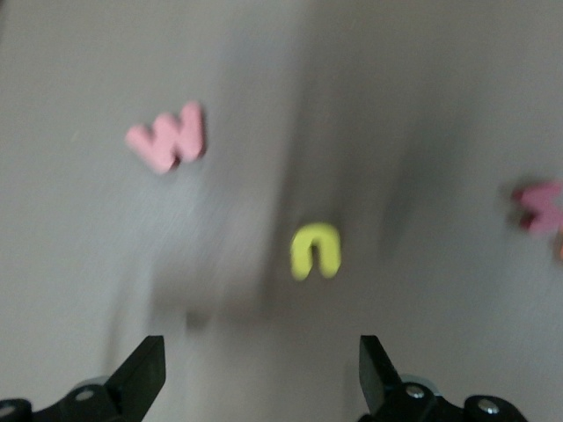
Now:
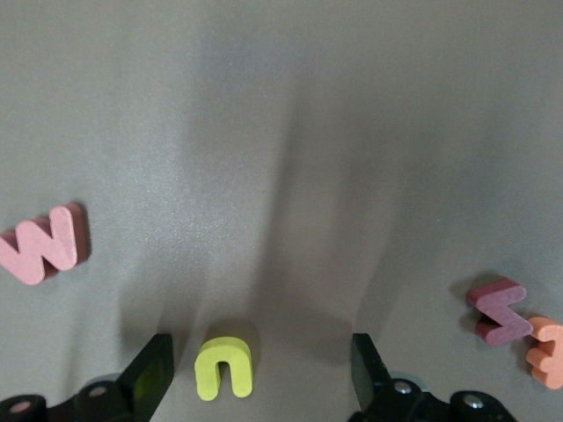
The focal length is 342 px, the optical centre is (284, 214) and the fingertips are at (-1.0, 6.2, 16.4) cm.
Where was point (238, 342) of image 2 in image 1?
[327, 229]
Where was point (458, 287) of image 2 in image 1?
[505, 188]
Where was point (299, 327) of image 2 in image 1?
[375, 218]
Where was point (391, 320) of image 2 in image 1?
[447, 216]
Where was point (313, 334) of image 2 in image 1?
[385, 225]
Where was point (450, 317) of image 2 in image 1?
[498, 214]
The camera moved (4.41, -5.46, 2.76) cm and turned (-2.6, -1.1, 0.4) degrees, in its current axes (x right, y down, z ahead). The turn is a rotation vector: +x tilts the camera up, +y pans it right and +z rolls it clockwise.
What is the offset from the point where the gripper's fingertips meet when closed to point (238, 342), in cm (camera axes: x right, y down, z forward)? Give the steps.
Match in image 1: (327, 229)
Lens distortion: small
Corrected for the turn = (327, 229) rotated by (2.6, 1.1, -0.4) degrees = (334, 213)
Parallax in y = 213 - 342 = -129 px
Pixels from centre = 213 - 214 = -1 px
Depth = (focal length × move down - pixels from centre × move ahead) / parallax = (342 × (-5.46) - (-1) × 2.76) / (-129) = (-1867.32 - (-2.76)) / (-129) = -1864.56 / (-129) = 14.5 cm
Right of the camera = (x - centre x) × depth / focal length = (238 - 284) × 14.5 / 342 = -2.0 cm
Down from the camera = (y - centre y) × depth / focal length = (342 - 214) × 14.5 / 342 = 5.4 cm
Offset = (right, down, depth) - fingertips = (-2.0, 5.4, 14.5) - (-1.0, 6.2, 16.4) = (-1.0, -0.8, -1.9) cm
Between the fingers? yes
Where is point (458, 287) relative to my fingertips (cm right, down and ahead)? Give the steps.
Match in image 1: (505, 188)
Lens distortion: small
Corrected for the turn = (505, 188) rotated by (2.6, 1.1, -0.4) degrees = (515, 170)
Parallax in y = 170 - 287 = -117 px
Pixels from centre = 170 - 214 = -44 px
Depth = (focal length × move down - pixels from centre × move ahead) / parallax = (342 × (-5.46) - (-44) × 2.76) / (-117) = (-1867.32 - (-121.44)) / (-117) = -1745.88 / (-117) = 14.9 cm
Right of the camera = (x - centre x) × depth / focal length = (458 - 284) × 14.9 / 342 = 7.6 cm
Down from the camera = (y - centre y) × depth / focal length = (287 - 214) × 14.9 / 342 = 3.2 cm
Offset = (right, down, depth) - fingertips = (7.6, 3.2, 14.9) - (-1.0, 6.2, 16.4) = (8.6, -3.0, -1.5) cm
Between the fingers? no
